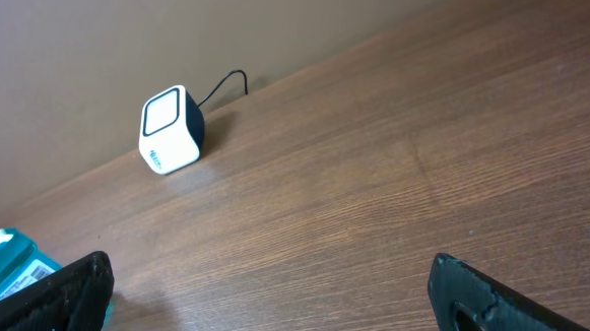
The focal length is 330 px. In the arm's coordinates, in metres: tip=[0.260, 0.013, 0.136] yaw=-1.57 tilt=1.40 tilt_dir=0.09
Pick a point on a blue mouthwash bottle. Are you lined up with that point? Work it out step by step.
Blue mouthwash bottle: at (0, 265)
Going straight down, the gripper lands: below the picture
Gap right in the picture ≈ -0.288 m
Gap up in the picture ≈ 0.113 m
Picture right, in the arm's axes = (cos(yaw), sin(yaw)) = (cos(-1.57), sin(-1.57)) = (0.001, -1.000)
Picture up, in the arm's axes = (-sin(yaw), cos(yaw)) = (1.000, 0.001)
Move = gap right * picture right + gap up * picture up = -0.288 * (0.001, -1.000) + 0.113 * (1.000, 0.001) = (0.113, 0.288) m
New position = tip + move = (0.260, 0.013) + (0.113, 0.288) = (0.373, 0.301) m
Distance to move = sqrt(0.113^2 + 0.288^2) = 0.309 m
Lined up (within 0.02 m)? 0.309 >= 0.02, so no
